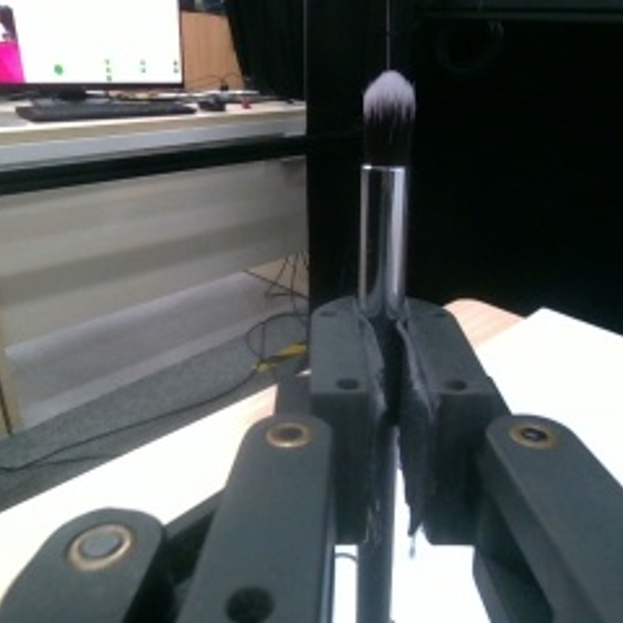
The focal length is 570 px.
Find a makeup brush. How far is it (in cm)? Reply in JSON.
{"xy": [388, 97], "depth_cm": 9.2}
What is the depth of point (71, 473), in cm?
133.1
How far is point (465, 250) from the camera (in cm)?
145.9
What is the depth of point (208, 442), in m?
0.447
